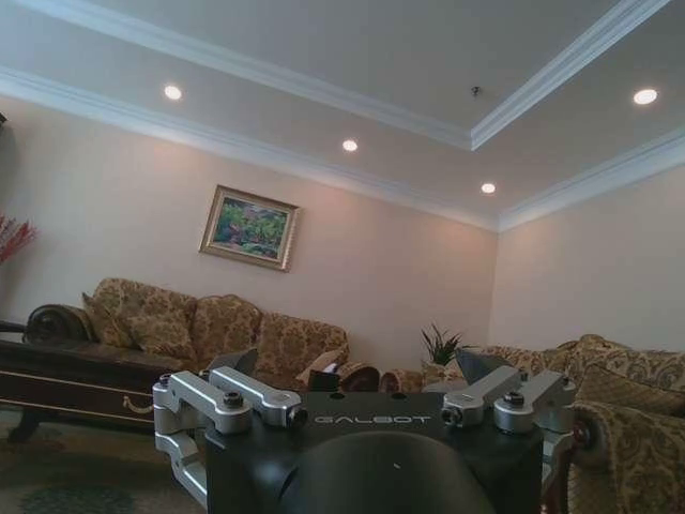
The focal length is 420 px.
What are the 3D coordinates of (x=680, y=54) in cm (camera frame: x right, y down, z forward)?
(181.5, -108.8, 219.1)

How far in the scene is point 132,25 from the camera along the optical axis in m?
2.853

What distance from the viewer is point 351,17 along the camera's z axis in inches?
97.62

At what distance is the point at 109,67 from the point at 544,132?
3339 millimetres

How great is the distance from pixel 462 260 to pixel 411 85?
2030 mm

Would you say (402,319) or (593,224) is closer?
(593,224)

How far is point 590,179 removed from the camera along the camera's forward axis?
3.438 m

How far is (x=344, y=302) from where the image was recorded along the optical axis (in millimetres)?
3950

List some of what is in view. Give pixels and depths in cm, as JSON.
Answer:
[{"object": "table", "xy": [64, 391], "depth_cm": 147.3}]

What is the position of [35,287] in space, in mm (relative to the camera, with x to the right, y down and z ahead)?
(-2386, 218, 3294)

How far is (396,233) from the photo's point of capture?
4222 mm

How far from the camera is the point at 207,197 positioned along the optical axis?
12.440 ft

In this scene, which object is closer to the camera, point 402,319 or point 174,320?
point 174,320

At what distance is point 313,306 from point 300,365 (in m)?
0.663

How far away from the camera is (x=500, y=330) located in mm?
4113

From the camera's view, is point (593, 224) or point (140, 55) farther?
point (593, 224)

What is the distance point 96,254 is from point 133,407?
2382mm

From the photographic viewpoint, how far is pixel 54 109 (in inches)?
141.12
